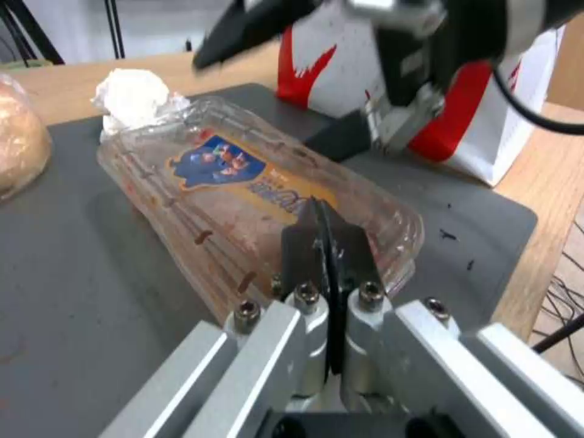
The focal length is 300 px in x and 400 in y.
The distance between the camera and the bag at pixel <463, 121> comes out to 26 centimetres.
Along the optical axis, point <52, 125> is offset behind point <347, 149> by 11 centimetres.
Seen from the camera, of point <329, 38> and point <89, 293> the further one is point <329, 38>.
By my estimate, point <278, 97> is 42 centimetres from the camera.
